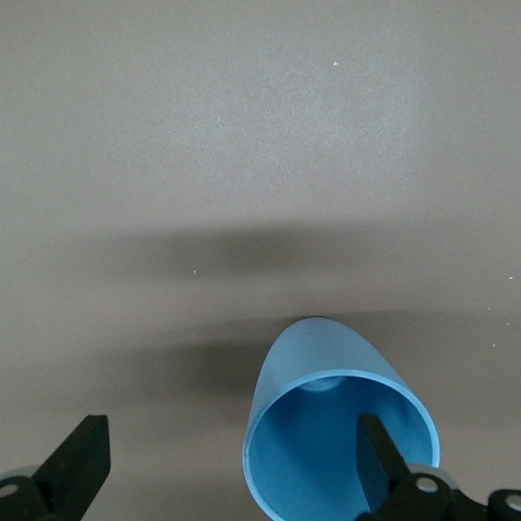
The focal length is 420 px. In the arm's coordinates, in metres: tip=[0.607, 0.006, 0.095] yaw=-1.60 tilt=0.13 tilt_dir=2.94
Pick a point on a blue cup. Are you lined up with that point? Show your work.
Blue cup: pixel (292, 449)
Spot straight below the gripper: (248, 326)
Gap right in the image ~ 0.025 m
Gap up in the image ~ -0.050 m
Image right, in the arm's axes = (cos(yaw), sin(yaw)) = (cos(-1.60), sin(-1.60)) = (-0.029, -1.000)
Image up, in the arm's axes = (-sin(yaw), cos(yaw)) = (1.000, -0.029)
Move = gap right * image right + gap up * image up = 0.025 * (-0.029, -1.000) + (-0.050) * (1.000, -0.029) = (-0.051, -0.024) m
New position = tip + move = (0.607, 0.006) + (-0.051, -0.024) = (0.556, -0.018) m
Distance to move = sqrt((-0.051)**2 + (-0.024)**2) = 0.056 m
Lined up (within 0.02 m)? 0.056 >= 0.02, so no
